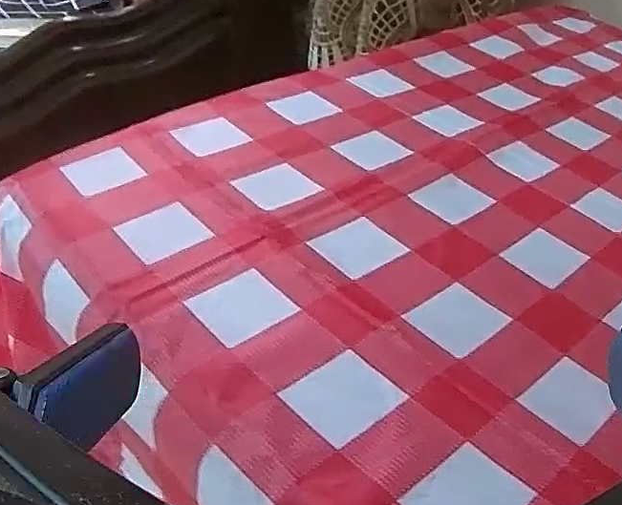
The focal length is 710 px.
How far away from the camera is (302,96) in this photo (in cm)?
42.8

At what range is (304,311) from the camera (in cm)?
28.4

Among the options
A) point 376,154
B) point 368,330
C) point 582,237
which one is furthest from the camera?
point 376,154

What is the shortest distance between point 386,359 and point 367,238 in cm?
7.5

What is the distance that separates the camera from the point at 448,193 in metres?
0.36

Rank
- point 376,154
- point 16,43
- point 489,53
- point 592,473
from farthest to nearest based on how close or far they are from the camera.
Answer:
point 16,43, point 489,53, point 376,154, point 592,473

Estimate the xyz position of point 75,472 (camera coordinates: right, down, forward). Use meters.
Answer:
(-0.027, 0.026, 0.077)

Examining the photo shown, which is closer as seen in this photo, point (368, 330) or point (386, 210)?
point (368, 330)

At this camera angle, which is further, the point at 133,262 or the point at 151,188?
the point at 151,188

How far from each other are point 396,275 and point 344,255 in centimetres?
2.5

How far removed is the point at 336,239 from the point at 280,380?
3.43 inches

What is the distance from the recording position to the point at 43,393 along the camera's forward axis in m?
0.10

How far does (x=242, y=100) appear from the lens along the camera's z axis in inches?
16.42

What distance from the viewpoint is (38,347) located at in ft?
1.05

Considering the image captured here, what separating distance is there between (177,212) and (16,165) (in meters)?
0.42

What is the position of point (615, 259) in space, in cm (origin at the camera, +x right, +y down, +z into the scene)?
(14.7, 0.6, 32.6)

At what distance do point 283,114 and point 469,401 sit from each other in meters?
0.22

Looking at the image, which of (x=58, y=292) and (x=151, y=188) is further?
(x=151, y=188)

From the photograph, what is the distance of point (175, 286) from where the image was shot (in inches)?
11.31

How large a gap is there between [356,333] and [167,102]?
0.56 m

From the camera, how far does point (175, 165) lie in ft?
1.17

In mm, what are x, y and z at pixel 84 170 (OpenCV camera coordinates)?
(-114, -39, 344)

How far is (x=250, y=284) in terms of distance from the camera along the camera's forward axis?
0.963 ft
